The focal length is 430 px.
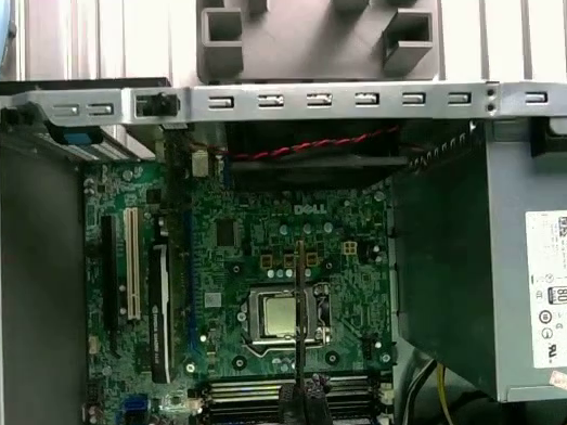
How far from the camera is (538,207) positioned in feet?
0.711

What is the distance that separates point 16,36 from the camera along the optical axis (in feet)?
1.186

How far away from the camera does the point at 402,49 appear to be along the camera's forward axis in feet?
1.119

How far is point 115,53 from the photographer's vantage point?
36.6 centimetres

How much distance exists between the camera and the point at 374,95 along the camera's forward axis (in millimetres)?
200

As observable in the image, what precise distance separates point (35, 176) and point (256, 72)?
7.51 inches

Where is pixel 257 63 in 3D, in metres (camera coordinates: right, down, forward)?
(-0.022, -0.125, 0.368)

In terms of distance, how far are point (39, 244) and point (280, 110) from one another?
0.189 meters

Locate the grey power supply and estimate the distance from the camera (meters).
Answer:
(472, 272), 0.233 meters

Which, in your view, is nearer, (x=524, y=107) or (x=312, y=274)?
(x=524, y=107)

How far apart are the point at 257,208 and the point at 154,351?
0.138m

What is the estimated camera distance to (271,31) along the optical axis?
37.0cm

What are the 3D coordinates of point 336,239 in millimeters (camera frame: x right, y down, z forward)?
(43, 22, 352)

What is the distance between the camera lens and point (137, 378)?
332 millimetres

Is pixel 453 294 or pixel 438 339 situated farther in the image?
pixel 438 339

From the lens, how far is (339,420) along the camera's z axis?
0.331 m

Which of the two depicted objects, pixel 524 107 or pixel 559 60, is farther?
pixel 559 60

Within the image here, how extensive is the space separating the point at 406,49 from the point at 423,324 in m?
0.210
